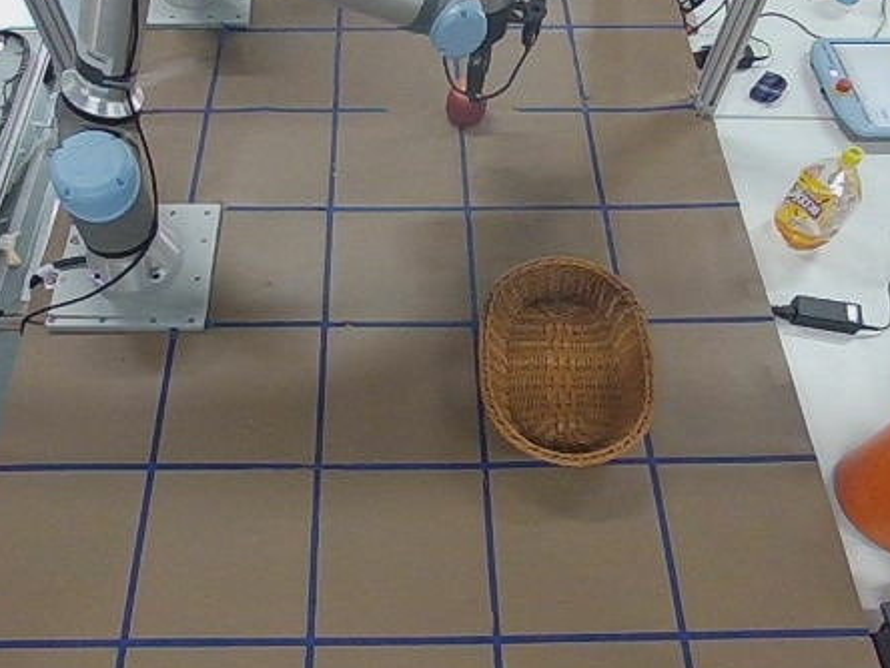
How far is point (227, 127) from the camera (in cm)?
139.3
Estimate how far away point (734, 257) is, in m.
1.236
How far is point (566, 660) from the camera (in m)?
0.931
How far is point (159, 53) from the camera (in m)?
1.490
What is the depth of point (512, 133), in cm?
138.8
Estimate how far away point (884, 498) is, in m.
1.008
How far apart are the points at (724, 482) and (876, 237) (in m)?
0.655
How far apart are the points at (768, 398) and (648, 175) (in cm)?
46.2
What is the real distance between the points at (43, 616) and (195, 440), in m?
0.298
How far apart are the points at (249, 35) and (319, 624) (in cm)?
117.9
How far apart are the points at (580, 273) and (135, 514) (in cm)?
75.0
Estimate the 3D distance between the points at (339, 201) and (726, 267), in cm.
66.5
